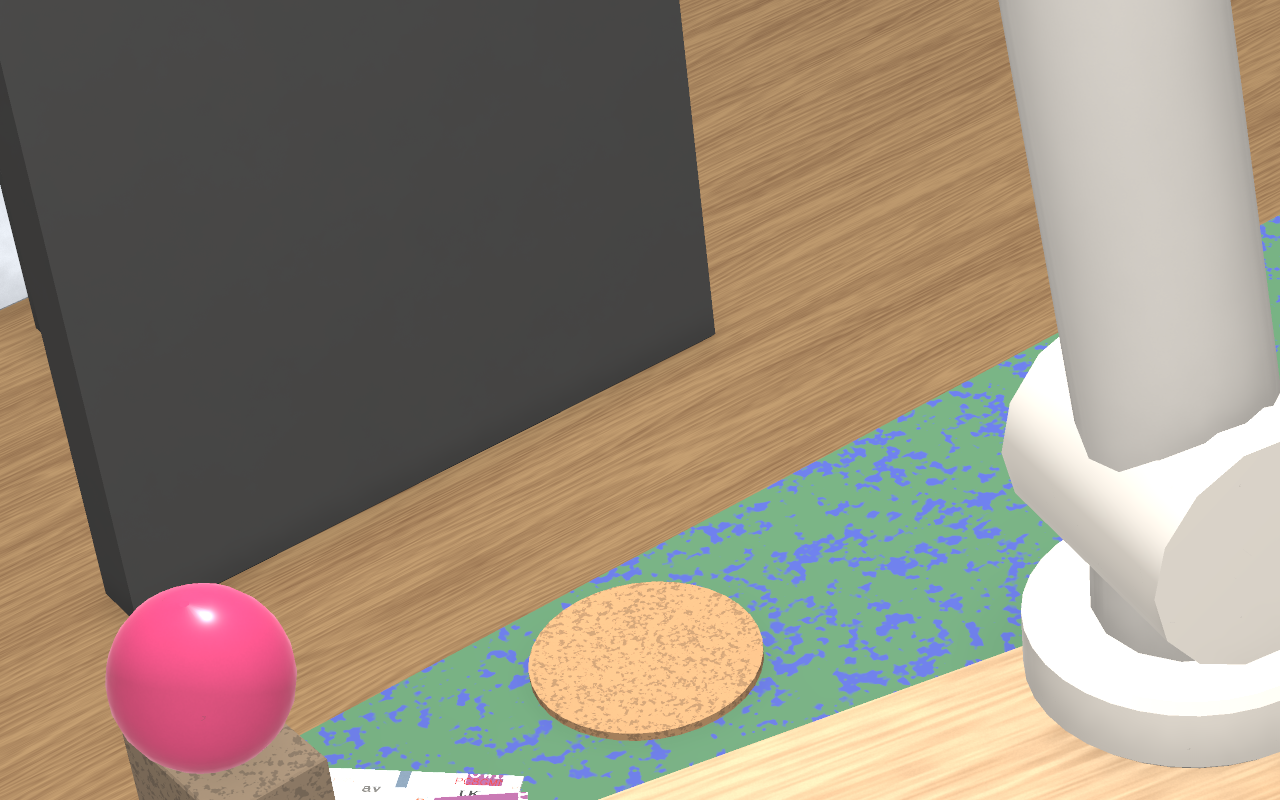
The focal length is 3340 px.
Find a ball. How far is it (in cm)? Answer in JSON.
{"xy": [201, 678], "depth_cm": 114.1}
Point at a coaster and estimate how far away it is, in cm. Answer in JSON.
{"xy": [646, 661], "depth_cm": 142.5}
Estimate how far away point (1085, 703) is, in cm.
134.2
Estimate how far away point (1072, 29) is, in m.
1.165
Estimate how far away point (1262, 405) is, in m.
1.284
